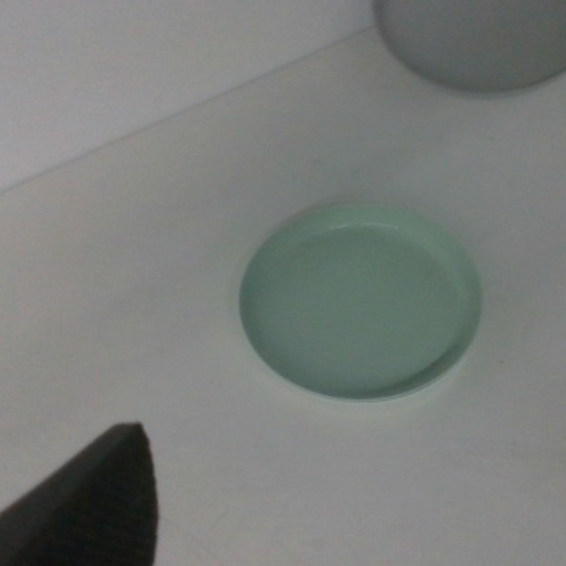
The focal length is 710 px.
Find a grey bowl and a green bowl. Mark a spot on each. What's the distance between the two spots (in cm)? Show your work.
Grey bowl: at (489, 36), depth ≈ 79.7 cm
Green bowl: at (362, 299), depth ≈ 57.0 cm
Difference in the image plane ≈ 32.3 cm
Depth difference = 79.7 − 57.0 = 22.7 cm
Distance = √(difference in the image plane² + depth difference²) = √(32.3² + 22.7²) = 39.5 cm
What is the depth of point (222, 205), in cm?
64.0
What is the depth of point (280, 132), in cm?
70.2
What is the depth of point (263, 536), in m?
0.453
